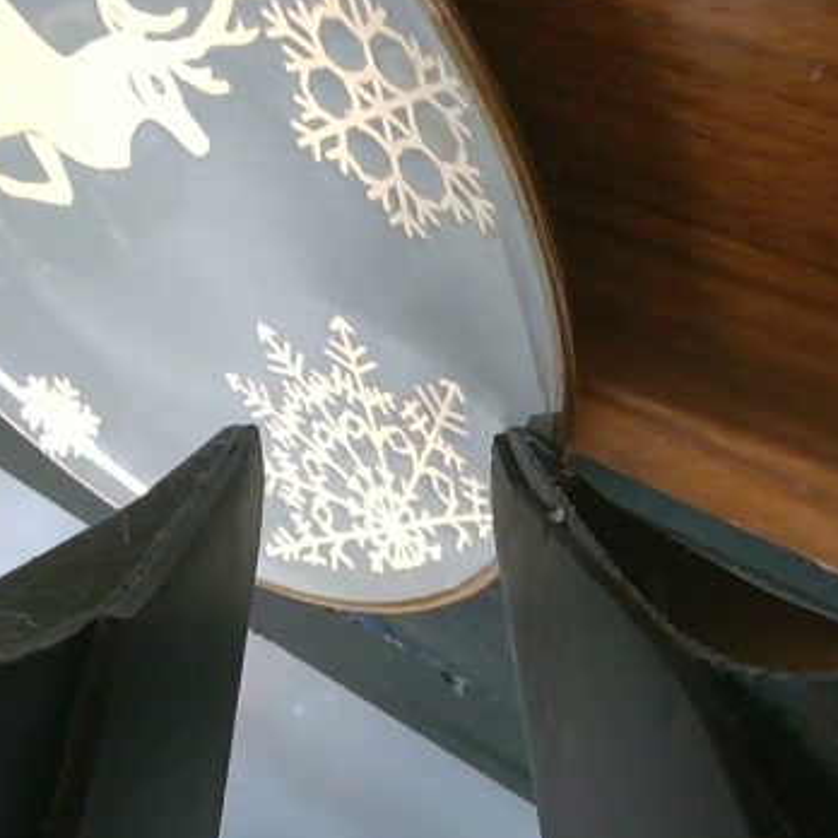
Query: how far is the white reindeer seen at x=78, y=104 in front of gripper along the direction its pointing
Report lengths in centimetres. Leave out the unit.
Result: 6.8
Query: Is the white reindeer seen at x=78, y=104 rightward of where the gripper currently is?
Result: No.
